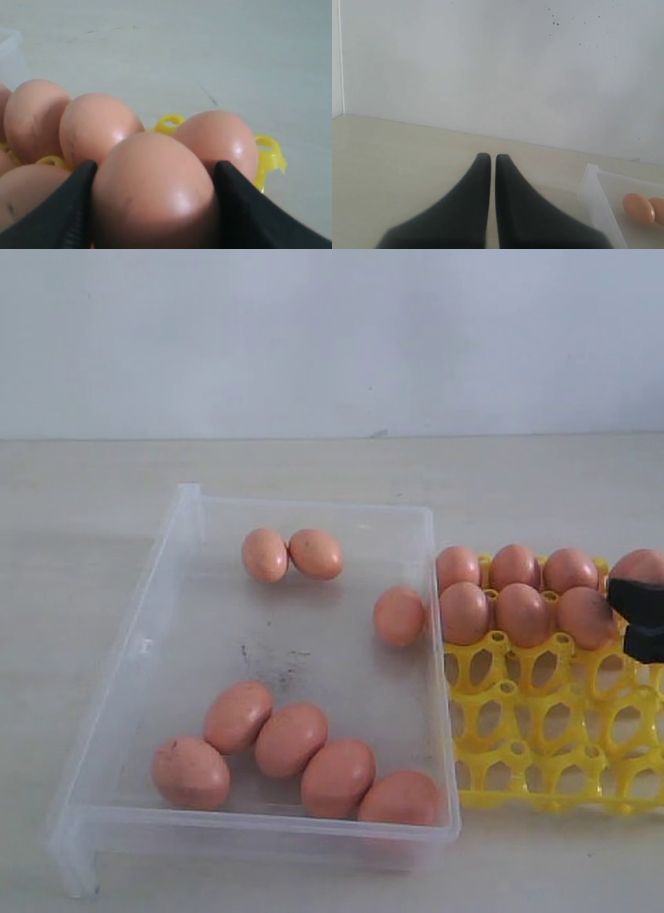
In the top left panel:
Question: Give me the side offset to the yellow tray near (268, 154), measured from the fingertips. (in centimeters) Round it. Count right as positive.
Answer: +5

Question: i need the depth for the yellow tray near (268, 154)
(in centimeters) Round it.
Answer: 15

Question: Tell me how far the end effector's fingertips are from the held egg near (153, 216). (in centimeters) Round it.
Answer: 4

